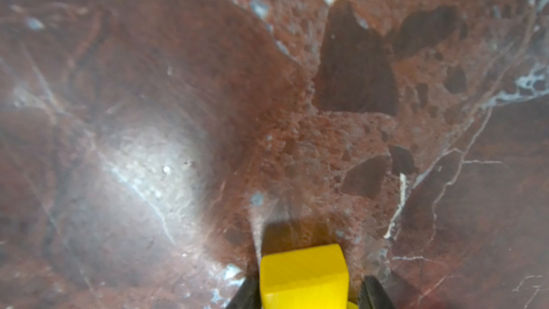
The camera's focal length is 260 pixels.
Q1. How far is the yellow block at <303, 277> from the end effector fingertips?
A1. 0.017 meters.

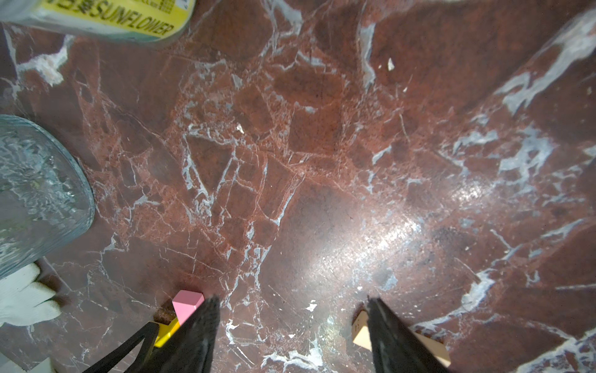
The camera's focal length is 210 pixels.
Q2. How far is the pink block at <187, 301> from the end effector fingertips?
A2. 0.191 meters.

